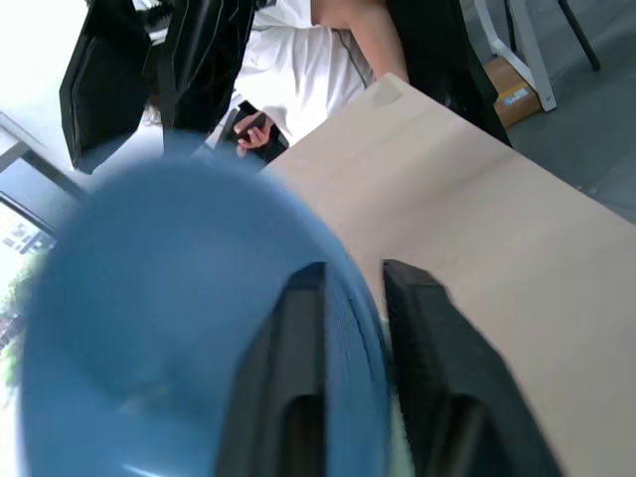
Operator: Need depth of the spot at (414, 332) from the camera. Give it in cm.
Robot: 6.9
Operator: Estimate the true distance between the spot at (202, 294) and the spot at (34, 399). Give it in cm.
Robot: 6.2
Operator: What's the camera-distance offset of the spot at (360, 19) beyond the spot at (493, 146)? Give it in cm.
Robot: 51.9
